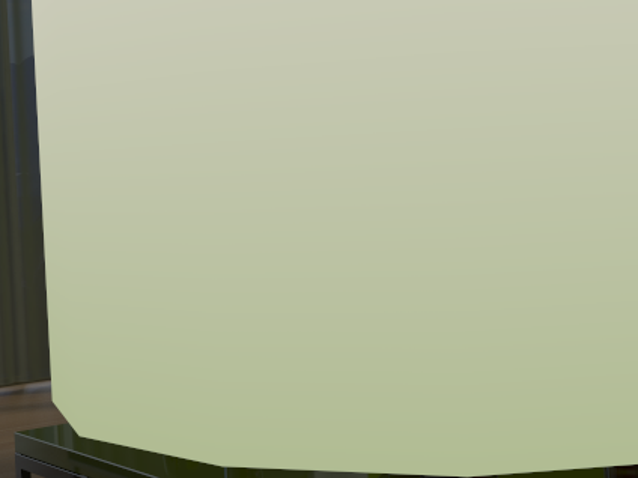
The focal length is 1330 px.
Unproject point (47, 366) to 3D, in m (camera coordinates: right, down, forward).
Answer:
(-1.17, 0.55, 5.70)

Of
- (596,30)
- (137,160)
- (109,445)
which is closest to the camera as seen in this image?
(596,30)

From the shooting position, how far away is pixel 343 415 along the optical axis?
37 cm

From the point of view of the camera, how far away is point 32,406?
5.20m

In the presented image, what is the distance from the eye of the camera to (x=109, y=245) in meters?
0.41

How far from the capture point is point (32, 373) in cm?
563

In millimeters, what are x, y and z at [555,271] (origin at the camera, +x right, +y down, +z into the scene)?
(62, 8, 364)

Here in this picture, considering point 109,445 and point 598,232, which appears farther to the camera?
point 109,445

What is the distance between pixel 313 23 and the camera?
36 cm

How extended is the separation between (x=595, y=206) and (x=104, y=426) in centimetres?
16

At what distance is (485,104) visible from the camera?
0.36m

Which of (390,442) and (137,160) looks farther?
(137,160)

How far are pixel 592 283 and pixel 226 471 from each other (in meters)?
2.23

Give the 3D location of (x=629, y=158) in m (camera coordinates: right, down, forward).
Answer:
(0.08, -0.02, 0.37)

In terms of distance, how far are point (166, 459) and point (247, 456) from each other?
2.32 m

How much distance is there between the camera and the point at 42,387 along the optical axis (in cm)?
565

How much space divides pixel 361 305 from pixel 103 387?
10cm

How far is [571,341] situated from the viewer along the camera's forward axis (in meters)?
0.37

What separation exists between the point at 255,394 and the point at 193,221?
5 centimetres

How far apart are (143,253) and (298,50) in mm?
80

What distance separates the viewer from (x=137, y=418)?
0.41m

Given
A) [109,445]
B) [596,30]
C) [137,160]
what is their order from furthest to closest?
[109,445] > [137,160] > [596,30]

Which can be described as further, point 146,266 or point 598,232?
point 146,266
